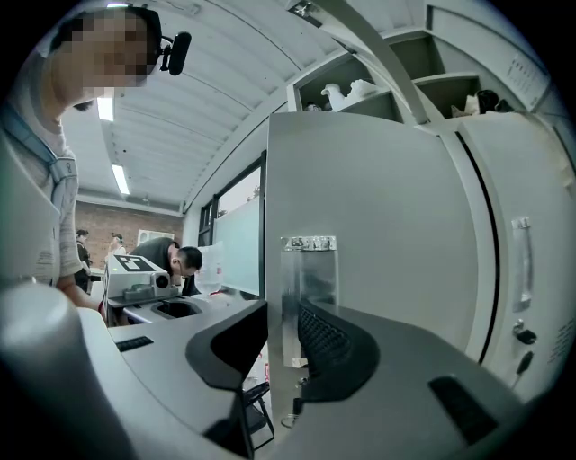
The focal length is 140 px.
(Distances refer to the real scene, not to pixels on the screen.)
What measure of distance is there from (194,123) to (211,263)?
1835 mm

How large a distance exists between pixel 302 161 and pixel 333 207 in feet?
0.179

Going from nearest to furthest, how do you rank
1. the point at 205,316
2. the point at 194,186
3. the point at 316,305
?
the point at 205,316
the point at 316,305
the point at 194,186

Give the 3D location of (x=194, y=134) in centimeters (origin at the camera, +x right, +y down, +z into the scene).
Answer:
(-128.2, -144.9, 148.5)

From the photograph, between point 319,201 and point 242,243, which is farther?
point 242,243

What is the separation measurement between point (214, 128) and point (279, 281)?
223.1 centimetres

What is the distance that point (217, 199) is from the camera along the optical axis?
284.4cm

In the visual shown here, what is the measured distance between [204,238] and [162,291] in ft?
11.147

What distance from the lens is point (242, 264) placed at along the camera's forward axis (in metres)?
1.824

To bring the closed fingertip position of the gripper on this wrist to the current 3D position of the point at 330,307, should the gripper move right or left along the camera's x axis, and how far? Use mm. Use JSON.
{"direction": "right", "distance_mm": 41}

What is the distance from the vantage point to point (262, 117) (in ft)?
4.079

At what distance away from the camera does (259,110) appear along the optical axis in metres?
1.246

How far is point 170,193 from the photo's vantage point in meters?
3.018

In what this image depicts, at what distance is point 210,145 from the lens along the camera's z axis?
1770 mm

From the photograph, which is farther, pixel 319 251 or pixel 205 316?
pixel 319 251

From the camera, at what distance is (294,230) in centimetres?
11.4

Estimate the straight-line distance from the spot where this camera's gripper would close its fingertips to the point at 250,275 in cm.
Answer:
168.2

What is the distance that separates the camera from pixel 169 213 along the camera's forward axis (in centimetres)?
338.3

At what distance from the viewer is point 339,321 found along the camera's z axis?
0.217 ft

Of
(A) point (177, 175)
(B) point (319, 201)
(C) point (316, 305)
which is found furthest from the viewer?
(A) point (177, 175)

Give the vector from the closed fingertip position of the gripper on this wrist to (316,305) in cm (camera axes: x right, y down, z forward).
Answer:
(3.1, 0.1, -1.3)

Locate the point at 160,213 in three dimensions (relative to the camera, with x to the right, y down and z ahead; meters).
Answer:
(-3.683, -0.635, 3.218)

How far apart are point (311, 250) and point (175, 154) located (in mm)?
2868

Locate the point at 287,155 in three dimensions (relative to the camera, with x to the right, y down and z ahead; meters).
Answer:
(0.004, -0.077, 0.122)

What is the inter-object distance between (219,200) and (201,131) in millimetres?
1552

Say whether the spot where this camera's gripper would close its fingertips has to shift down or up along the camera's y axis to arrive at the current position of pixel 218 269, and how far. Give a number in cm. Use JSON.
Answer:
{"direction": "down", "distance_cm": 27.5}
